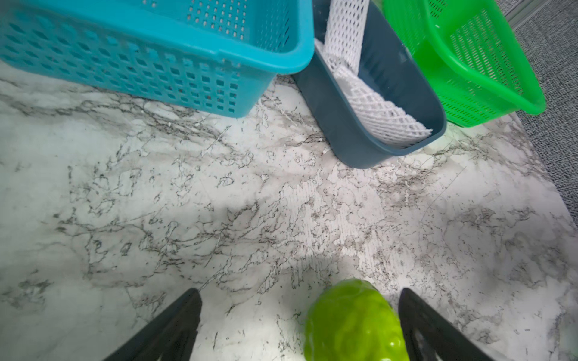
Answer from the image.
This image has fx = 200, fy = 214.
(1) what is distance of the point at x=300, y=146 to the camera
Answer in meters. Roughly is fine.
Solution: Somewhere near 0.24 m.
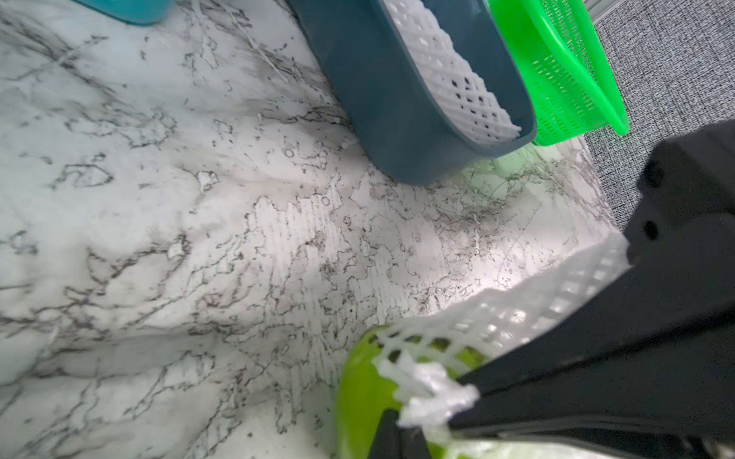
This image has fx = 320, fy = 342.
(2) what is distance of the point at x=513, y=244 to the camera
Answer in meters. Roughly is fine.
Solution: Somewhere near 0.28 m.
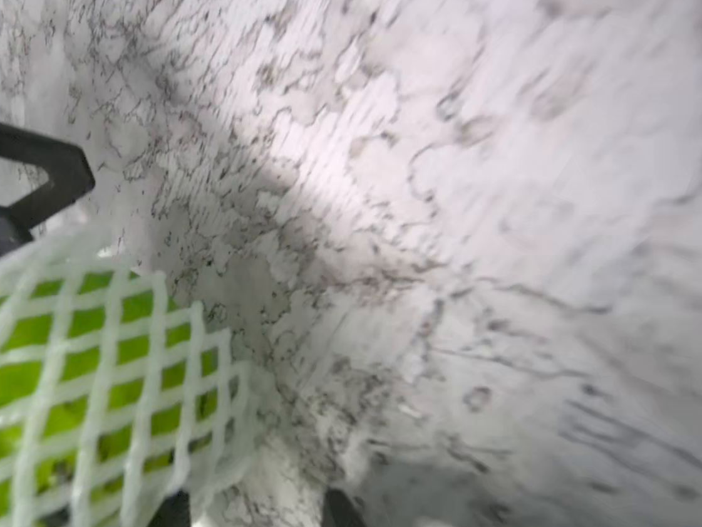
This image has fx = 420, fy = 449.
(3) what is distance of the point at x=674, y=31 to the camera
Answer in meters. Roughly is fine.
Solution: Somewhere near 0.08 m.
